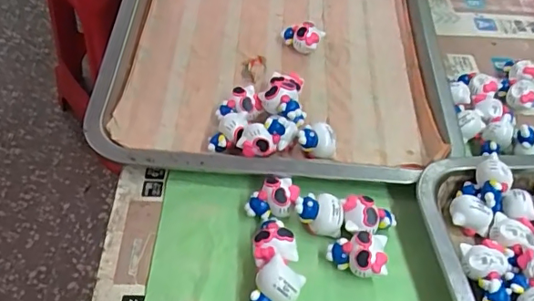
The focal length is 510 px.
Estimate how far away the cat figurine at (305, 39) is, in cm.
42.2
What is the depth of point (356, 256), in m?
0.293
